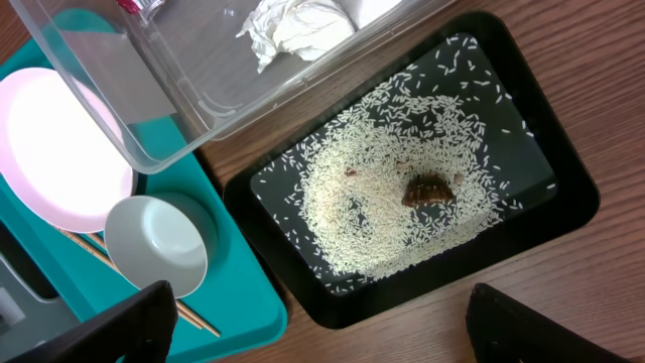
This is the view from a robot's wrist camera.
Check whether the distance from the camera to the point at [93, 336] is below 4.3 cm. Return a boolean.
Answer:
False
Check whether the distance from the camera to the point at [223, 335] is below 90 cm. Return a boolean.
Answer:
True
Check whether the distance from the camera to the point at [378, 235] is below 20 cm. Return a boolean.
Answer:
False
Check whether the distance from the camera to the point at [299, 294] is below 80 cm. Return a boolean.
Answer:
True
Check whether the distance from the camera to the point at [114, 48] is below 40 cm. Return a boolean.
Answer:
True
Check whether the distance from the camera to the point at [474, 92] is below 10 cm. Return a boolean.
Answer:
False
